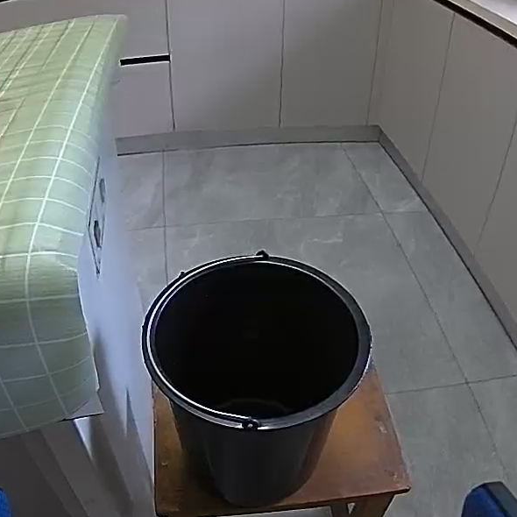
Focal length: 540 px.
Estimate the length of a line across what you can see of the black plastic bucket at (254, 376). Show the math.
Real size ≈ 22.7 cm
Opposite edges: (172, 412), (369, 327)
Size in pixels = √((369 - 172)² + (412 - 327)²) = 215 px
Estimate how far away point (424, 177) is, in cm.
182.9
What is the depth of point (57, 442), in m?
0.500
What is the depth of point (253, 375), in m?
0.757
